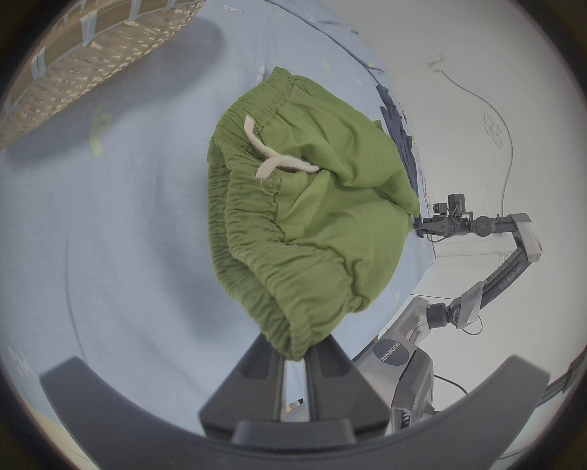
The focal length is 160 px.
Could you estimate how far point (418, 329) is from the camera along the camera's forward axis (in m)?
0.37

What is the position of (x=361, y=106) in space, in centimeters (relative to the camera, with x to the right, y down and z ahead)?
(17.6, -32.7, 31.7)

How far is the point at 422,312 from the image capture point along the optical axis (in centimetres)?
39.0

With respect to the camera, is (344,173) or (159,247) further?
(344,173)

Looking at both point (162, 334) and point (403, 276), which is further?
point (403, 276)

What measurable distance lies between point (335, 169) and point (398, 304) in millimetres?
371

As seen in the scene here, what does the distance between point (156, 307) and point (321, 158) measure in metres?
0.17

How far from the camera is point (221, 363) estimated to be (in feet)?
0.31

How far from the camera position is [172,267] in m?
0.09

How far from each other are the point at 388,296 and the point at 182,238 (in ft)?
1.16

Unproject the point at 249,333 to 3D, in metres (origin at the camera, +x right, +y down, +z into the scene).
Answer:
(-0.036, 0.081, 0.113)

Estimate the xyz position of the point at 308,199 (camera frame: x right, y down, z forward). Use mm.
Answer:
(12, -26, 118)

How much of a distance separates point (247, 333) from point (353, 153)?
0.643ft

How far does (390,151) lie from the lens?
0.17 m

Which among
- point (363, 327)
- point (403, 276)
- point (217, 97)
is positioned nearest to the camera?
point (217, 97)

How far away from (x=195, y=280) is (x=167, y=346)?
5.3 centimetres

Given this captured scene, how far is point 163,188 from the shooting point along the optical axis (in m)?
0.09

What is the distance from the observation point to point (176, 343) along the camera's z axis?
0.261 ft

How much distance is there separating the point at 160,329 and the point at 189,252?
0.06 m

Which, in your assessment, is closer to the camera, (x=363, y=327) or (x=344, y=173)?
(x=344, y=173)

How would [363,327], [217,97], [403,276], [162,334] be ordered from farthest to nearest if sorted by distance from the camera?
[403,276], [363,327], [217,97], [162,334]

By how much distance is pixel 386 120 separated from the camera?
44.1cm

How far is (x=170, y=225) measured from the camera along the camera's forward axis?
8.9 cm
